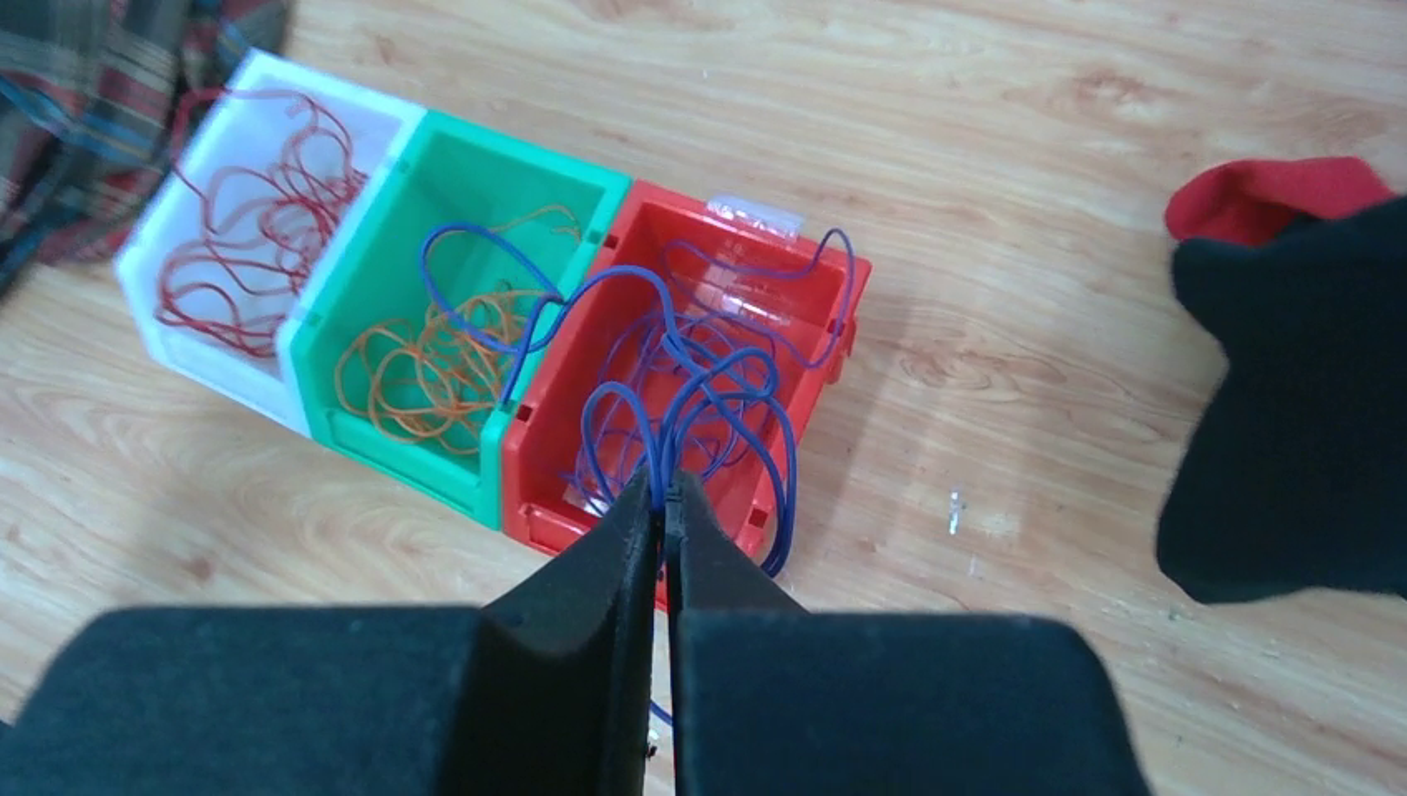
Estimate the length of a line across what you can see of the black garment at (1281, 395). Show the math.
Physical size ≈ 9.8 cm
Endpoints: (1281, 236), (1281, 594)
Size in the image = 594 - 236 = 358 px
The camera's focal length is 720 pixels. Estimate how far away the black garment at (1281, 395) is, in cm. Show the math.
Depth = focal length × physical size / size in the image = 720 × 9.8 / 358 = 19.7 cm
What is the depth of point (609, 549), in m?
0.098
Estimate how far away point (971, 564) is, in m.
0.350
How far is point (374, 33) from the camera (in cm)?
49.0
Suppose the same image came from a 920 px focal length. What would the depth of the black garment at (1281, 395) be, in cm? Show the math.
Depth = focal length × physical size / size in the image = 920 × 9.8 / 358 = 25.2 cm
